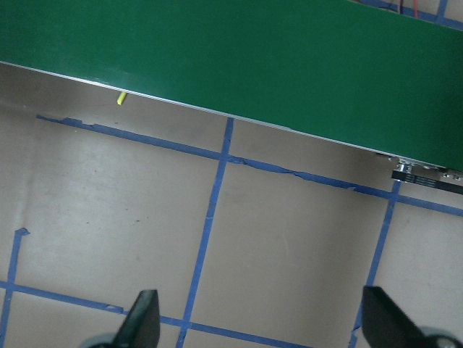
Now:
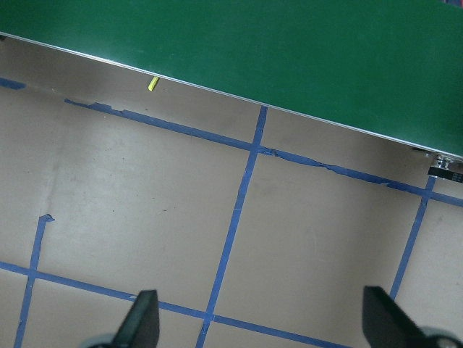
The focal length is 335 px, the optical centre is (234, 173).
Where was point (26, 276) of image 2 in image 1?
[4, 289]
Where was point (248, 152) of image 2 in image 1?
[217, 161]
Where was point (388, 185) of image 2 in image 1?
[354, 189]
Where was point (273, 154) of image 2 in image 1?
[241, 162]
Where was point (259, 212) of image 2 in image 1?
[230, 220]
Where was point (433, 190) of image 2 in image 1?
[399, 193]
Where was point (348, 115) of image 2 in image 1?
[307, 124]
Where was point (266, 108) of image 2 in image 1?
[233, 119]
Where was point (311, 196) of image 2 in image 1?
[281, 203]
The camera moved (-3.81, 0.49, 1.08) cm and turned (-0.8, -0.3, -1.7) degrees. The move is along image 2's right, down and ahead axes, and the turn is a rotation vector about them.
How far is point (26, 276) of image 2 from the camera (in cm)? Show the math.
In image 1: (4, 289)
Lens distortion: small
With the camera's turn undone = (4, 289) rotated by (0.8, 0.3, 1.7) degrees = (4, 277)
Disparity in x = 4 − 26 = -22 px
Pixels from centre = 4 − 234 = -230 px
Depth = (focal length × move right − pixels from centre × move ahead) ÷ disparity = (335 × (-3.81) − (-230) × 1.08) ÷ (-22) = (-1276.35 − (-248.4)) ÷ (-22) = -1027.95 ÷ (-22) = 46.7 cm
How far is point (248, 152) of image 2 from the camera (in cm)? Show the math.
In image 1: (217, 161)
Lens distortion: small
With the camera's turn undone = (217, 161) rotated by (0.8, 0.3, 1.7) degrees = (219, 156)
Disparity in x = 219 − 248 = -29 px
Pixels from centre = 219 − 234 = -15 px
Depth = (focal length × move right − pixels from centre × move ahead) ÷ disparity = (335 × (-3.81) − (-15) × 1.08) ÷ (-29) = (-1276.35 − (-16.2)) ÷ (-29) = -1260.15 ÷ (-29) = 43.5 cm
